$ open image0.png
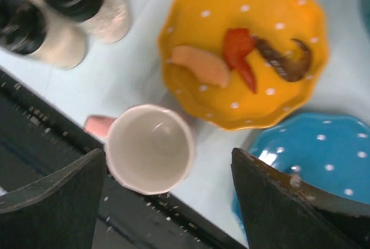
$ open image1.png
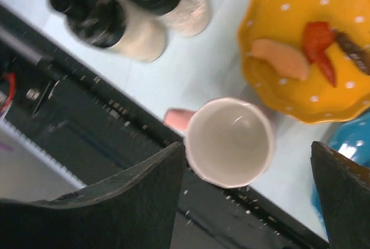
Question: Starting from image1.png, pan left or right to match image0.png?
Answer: Right.

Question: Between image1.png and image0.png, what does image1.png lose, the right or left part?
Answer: Right.

